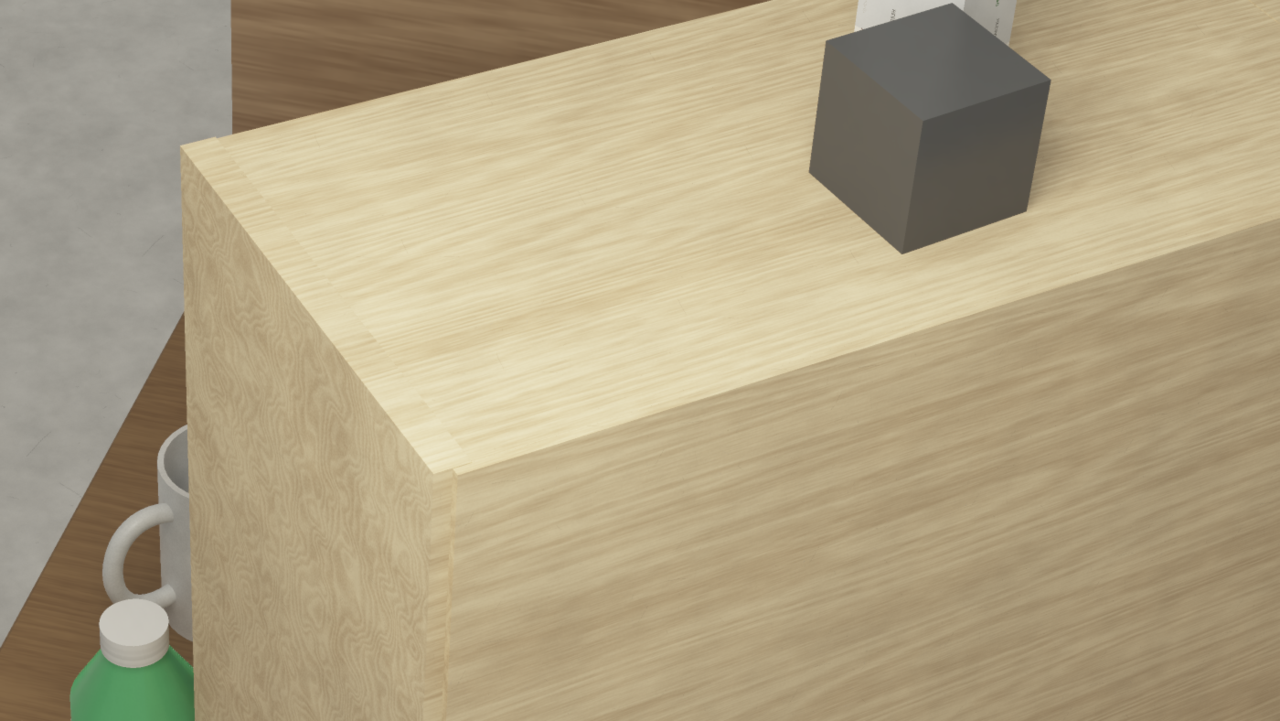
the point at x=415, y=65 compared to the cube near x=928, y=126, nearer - The cube near x=928, y=126
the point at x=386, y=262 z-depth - 42.8 in
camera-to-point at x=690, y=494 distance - 42.0 in
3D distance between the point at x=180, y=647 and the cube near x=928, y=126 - 23.4 in
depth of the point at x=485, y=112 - 46.0 in
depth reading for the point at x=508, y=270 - 42.9 in
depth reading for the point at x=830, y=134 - 44.6 in
